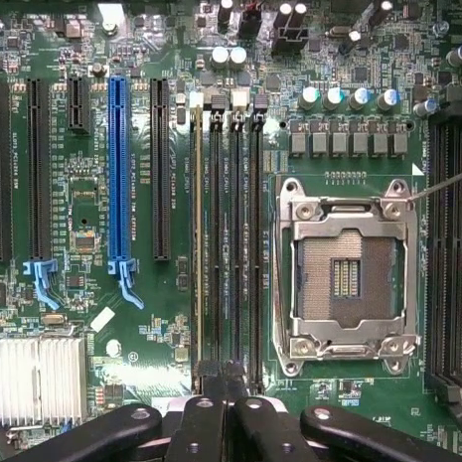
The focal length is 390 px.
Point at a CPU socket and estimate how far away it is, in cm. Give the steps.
Position in the image: (351, 310)
Edges: (346, 198), (346, 359)
Apparent span = 359 - 198 = 161 px
Real span ~ 8.3 cm
Depth = focal length * real span / apparent span = 390 * 8.3 / 161 = 20.1 cm
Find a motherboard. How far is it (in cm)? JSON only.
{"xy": [192, 179], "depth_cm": 20.2}
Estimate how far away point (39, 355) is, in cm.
19.5
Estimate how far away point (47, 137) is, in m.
0.20
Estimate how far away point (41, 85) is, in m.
0.19
